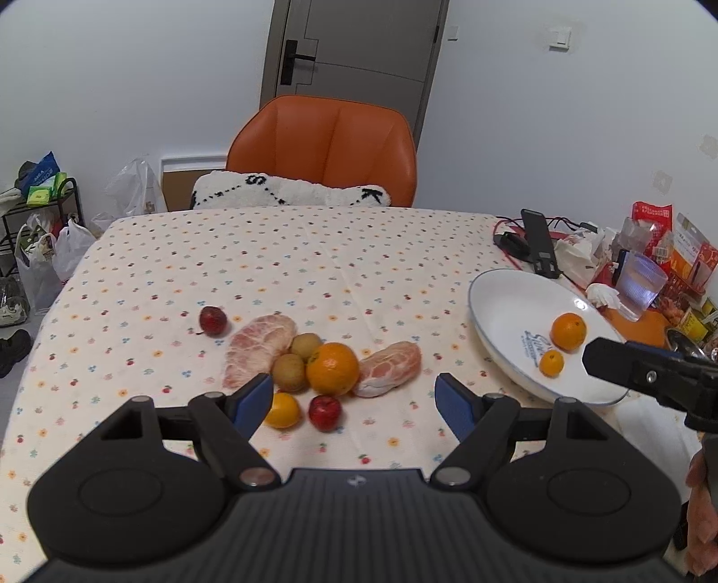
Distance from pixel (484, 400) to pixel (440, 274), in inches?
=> 12.5 inches
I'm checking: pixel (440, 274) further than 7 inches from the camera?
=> yes
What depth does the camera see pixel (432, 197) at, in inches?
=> 65.6 inches
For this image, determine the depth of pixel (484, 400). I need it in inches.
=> 4.2 inches
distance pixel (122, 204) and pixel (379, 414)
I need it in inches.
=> 59.6 inches
